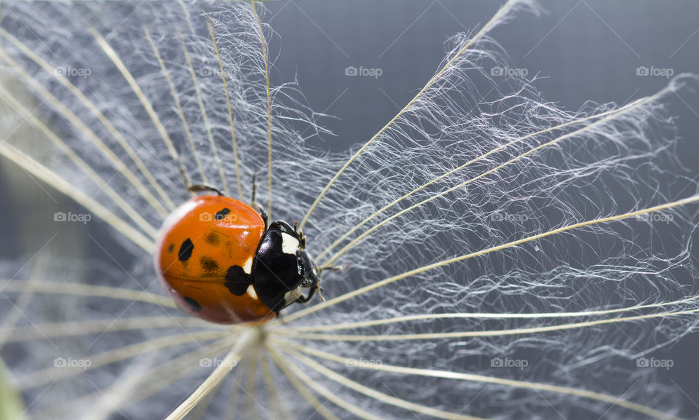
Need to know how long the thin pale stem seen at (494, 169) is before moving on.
Around 0.6 inches long.

